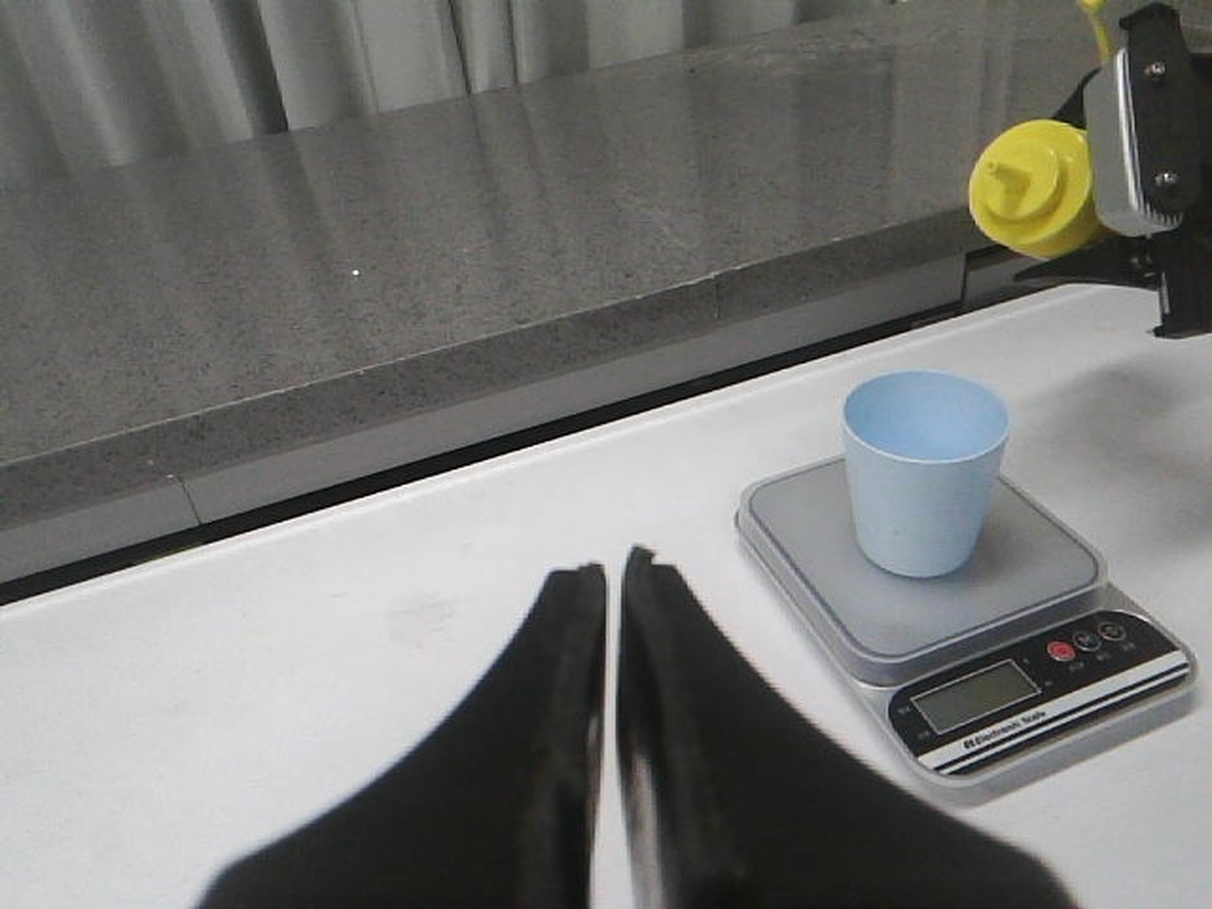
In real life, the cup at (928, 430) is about 10.1 centimeters long.
